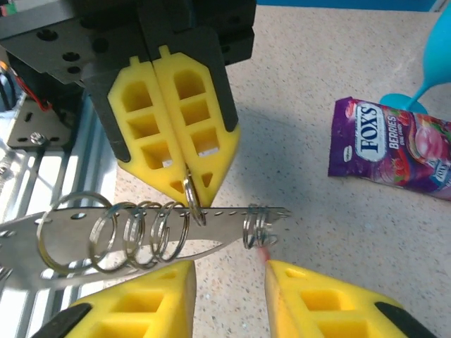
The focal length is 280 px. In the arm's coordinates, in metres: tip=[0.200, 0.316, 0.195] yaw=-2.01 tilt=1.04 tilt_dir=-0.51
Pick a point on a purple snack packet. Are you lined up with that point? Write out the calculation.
Purple snack packet: at (387, 146)
Where the gripper would land if lowered vertically: (208, 321)
Error right in the picture ≈ 0.211 m
Error up in the picture ≈ 0.184 m
Picture right, in the arm's axes = (cos(yaw), sin(yaw)) = (cos(-2.01), sin(-2.01)) = (-0.425, -0.905)
Picture up, in the arm's axes = (-sin(yaw), cos(yaw)) = (0.905, -0.425)
Move = error right × picture right + error up × picture up = 0.211 × (-0.425, -0.905) + 0.184 × (0.905, -0.425) = (0.077, -0.269) m
Target = tip + move = (0.200, 0.316) + (0.077, -0.269) = (0.277, 0.047) m
Length of the move = √(0.077² + (-0.269)²) = 0.280 m
Lined up (within 0.02 m)? 0.280 ≥ 0.02, so no
